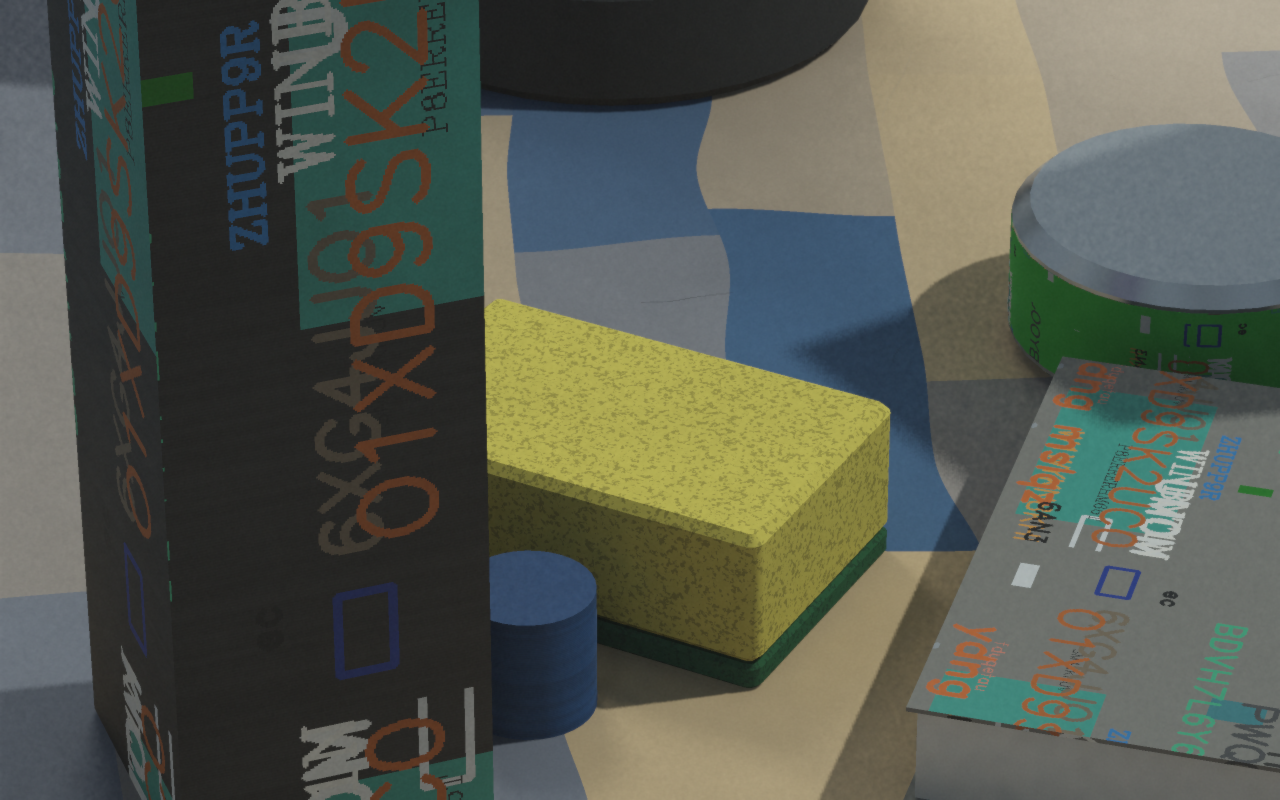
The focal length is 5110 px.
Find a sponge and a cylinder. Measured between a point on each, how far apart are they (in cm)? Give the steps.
Sponge: pixel (681, 487), depth ≈ 105.5 cm
Cylinder: pixel (542, 644), depth ≈ 103.0 cm
Offset across the image ≈ 4.2 cm
Depth offset = 105.5 − 103.0 = 2.5 cm
Total distance = √(offset across the image² + depth offset²) = √(4.2² + 2.5²) = 4.9 cm
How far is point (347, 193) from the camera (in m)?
0.933
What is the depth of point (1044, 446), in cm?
109.5
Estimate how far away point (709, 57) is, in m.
1.275
